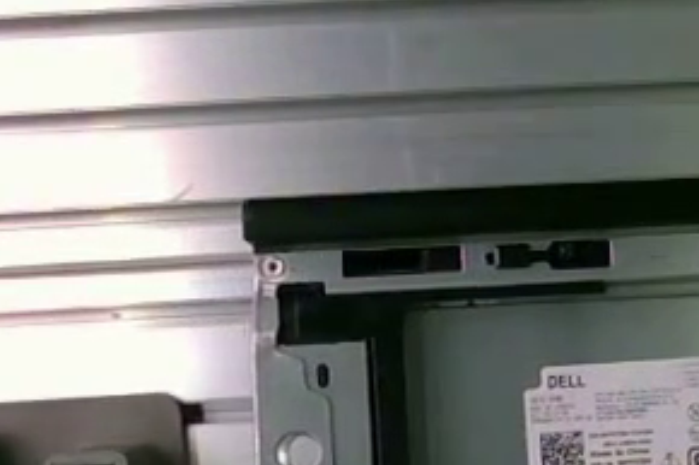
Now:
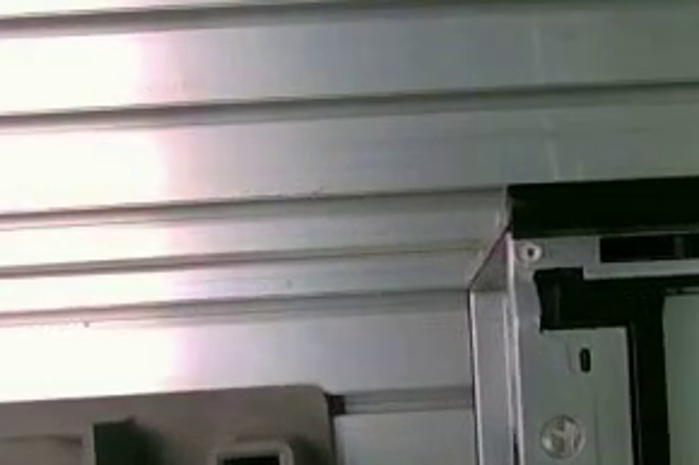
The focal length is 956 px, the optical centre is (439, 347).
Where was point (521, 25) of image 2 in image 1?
[380, 32]
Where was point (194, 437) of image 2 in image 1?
[48, 445]
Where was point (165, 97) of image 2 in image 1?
[27, 105]
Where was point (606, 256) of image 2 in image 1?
[348, 270]
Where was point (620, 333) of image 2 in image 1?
[360, 348]
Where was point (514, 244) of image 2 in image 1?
[257, 258]
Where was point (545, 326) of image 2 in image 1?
[282, 341]
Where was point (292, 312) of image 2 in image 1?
[149, 319]
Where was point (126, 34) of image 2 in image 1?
out of view
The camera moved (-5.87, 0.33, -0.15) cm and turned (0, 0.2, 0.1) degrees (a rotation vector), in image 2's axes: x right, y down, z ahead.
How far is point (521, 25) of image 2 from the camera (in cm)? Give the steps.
Match in image 1: (380, 32)
Lens distortion: small
Corrected for the turn = (380, 32) rotated by (0, -0.2, -0.1) degrees = (376, 32)
Shift in x = 376 - 521 = -145 px
Pixels from centre = 376 - 439 = -63 px
Depth = (focal length * move right - pixels from centre * move ahead) / shift = (956 * (-5.87) - (-63) * (-0.15)) / (-145) = (-5611.72 - 9.45) / (-145) = -5621.17 / (-145) = 38.8 cm
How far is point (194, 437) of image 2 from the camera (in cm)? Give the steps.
Match in image 1: (48, 445)
Lens distortion: small
Corrected for the turn = (48, 445) rotated by (0, -0.2, -0.1) degrees = (44, 446)
Shift in x = 44 - 194 = -150 px
Pixels from centre = 44 - 439 = -395 px
Depth = (focal length * move right - pixels from centre * move ahead) / shift = (956 * (-5.87) - (-395) * (-0.15)) / (-150) = (-5611.72 - 59.25) / (-150) = -5670.97 / (-150) = 37.8 cm
